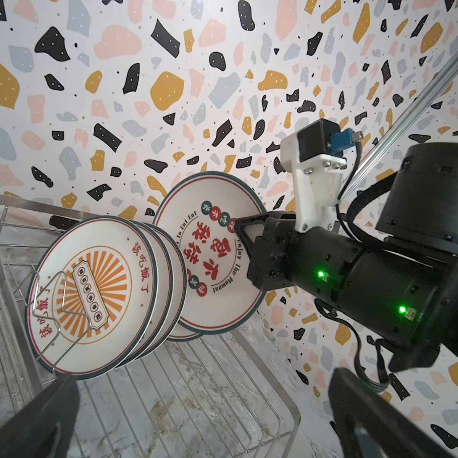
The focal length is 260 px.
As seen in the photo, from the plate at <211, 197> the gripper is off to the left.
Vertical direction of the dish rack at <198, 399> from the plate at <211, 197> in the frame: down
